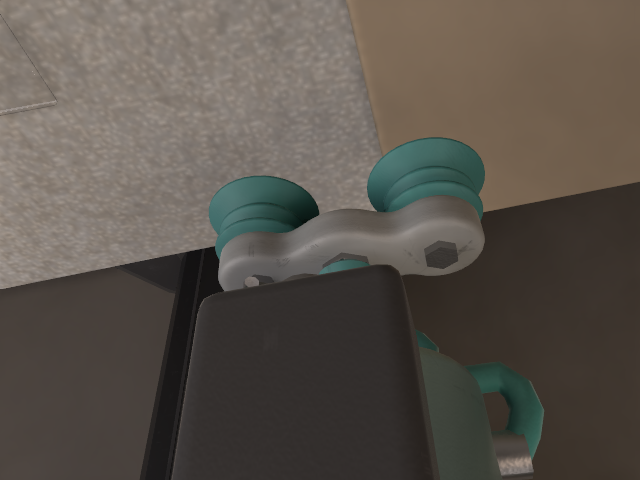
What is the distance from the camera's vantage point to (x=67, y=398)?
1.181m

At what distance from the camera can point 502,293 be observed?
1.063 meters

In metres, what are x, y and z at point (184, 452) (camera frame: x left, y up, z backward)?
(0.017, -0.026, -0.066)

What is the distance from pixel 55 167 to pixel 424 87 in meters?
0.159

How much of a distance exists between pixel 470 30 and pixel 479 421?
0.140 m

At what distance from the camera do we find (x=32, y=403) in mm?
1198

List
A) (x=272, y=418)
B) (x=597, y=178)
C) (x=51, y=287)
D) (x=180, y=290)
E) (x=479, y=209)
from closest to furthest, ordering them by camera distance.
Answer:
(x=272, y=418) < (x=479, y=209) < (x=597, y=178) < (x=180, y=290) < (x=51, y=287)

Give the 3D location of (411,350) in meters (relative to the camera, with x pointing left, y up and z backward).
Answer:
(-0.012, -0.014, -0.068)

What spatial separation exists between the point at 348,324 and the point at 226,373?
0.018 m

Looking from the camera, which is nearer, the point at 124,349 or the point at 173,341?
the point at 173,341

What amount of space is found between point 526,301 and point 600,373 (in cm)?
18.4

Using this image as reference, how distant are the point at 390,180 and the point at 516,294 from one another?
0.990 metres

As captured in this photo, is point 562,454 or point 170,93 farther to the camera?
point 562,454

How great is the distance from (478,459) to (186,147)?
0.176 meters

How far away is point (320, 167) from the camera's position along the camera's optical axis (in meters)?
0.233

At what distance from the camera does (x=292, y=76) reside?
199 mm

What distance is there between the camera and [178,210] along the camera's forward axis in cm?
25.1

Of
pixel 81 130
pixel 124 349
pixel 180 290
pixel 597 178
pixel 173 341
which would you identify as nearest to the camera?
pixel 81 130

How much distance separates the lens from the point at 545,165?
231mm

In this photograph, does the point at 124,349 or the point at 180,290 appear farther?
the point at 124,349

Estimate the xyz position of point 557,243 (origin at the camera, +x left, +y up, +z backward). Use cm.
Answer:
(-49.5, -0.7, -110.4)

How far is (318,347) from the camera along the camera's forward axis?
0.070 meters

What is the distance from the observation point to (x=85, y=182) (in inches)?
9.31
